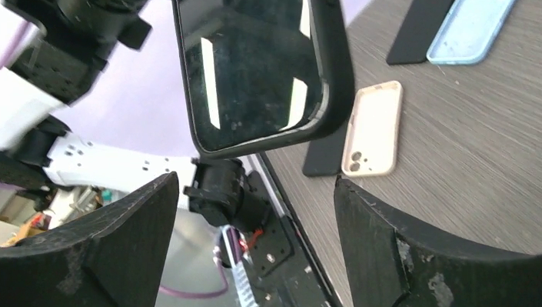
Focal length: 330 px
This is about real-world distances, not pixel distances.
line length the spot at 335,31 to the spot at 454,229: 34.1cm
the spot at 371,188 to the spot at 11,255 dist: 43.2cm
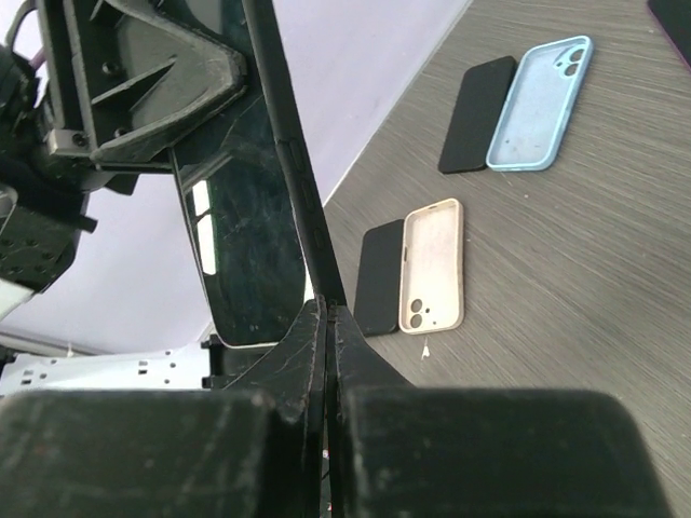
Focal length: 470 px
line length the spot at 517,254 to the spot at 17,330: 73.1cm
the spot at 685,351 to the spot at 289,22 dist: 59.9cm
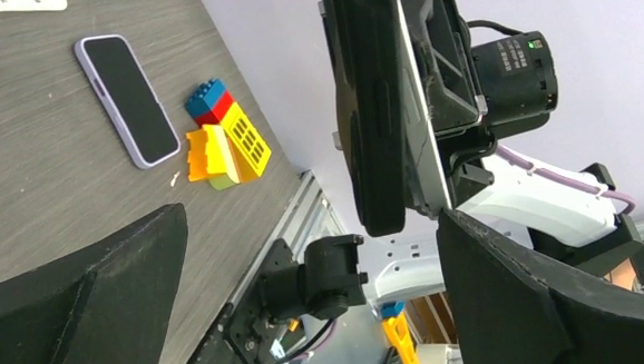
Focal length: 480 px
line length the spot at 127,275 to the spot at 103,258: 0.8cm
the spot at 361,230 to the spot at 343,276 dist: 37.6cm
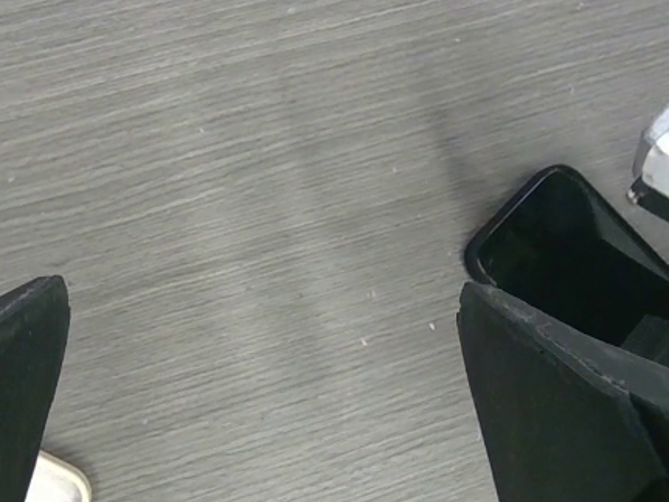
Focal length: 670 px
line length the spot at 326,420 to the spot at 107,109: 18.1cm
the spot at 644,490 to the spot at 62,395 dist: 27.0cm
